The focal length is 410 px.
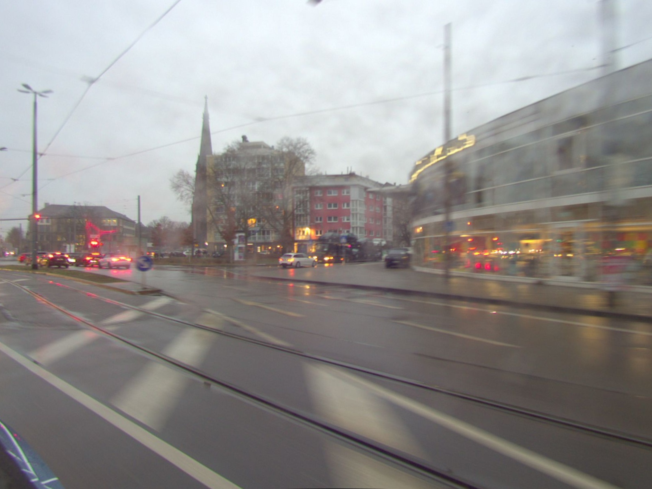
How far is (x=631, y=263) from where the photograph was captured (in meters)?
10.0

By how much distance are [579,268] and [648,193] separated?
4.22 metres

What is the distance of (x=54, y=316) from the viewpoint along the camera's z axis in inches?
383

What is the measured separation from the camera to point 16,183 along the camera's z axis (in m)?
24.5

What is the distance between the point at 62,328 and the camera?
819 cm

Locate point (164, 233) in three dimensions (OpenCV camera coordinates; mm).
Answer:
(-23638, -1538, 60568)

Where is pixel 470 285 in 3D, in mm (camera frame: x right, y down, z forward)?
(5874, 1593, 16316)

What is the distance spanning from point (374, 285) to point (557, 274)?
23.5ft

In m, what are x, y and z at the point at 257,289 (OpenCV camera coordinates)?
(-2.84, 1.84, 17.03)

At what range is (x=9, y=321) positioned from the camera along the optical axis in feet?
29.7

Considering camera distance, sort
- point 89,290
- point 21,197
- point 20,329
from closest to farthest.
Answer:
1. point 20,329
2. point 89,290
3. point 21,197

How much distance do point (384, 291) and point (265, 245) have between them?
60370 mm

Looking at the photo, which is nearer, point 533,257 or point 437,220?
point 533,257

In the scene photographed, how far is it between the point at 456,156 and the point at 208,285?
1422cm

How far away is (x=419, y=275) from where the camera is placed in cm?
2336

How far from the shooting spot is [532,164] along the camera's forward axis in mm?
21008

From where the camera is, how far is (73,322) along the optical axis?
8.71 metres

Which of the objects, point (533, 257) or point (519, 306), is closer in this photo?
point (519, 306)

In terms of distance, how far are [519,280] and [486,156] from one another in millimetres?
6972

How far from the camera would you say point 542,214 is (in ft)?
56.9

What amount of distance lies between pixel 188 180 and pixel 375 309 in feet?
230

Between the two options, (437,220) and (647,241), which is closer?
(437,220)

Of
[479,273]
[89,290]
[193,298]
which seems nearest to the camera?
[193,298]
